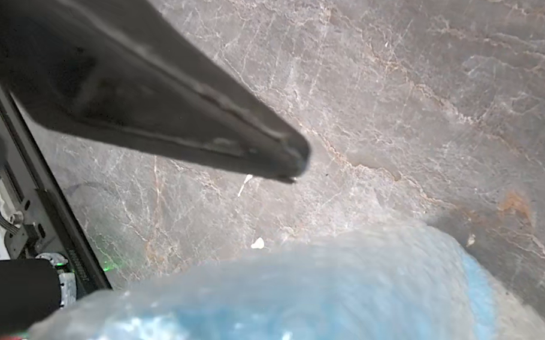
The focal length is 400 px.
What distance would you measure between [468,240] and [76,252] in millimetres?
346

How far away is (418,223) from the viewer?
218mm

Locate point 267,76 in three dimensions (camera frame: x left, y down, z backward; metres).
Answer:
(0.000, -0.062, -0.305)

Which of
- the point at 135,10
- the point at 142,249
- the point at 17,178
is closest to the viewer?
the point at 135,10

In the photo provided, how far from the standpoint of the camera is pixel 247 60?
320 millimetres

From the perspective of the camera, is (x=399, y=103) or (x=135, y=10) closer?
(x=135, y=10)

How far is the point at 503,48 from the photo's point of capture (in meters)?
0.200

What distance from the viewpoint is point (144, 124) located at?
0.351 feet

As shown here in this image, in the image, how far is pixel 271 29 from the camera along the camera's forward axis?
30.8cm

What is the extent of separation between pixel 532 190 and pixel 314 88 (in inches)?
6.01

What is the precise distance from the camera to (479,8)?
0.693ft

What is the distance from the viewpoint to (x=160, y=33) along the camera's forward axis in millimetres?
80

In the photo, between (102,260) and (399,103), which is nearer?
(399,103)

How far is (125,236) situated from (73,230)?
0.227 feet

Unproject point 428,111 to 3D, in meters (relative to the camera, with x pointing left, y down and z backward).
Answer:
(-0.091, -0.032, -0.223)

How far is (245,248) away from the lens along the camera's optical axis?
0.980 feet

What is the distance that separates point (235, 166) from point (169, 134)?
0.016 metres

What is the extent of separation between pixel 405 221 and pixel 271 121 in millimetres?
161

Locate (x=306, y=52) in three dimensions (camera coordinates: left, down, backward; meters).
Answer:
(-0.026, -0.075, -0.285)

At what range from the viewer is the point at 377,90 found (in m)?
0.246

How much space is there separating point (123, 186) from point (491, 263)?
1.027ft

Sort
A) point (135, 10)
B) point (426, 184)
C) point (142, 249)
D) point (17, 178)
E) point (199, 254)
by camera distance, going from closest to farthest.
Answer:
point (135, 10), point (426, 184), point (199, 254), point (142, 249), point (17, 178)

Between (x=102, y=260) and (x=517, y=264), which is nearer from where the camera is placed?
(x=517, y=264)
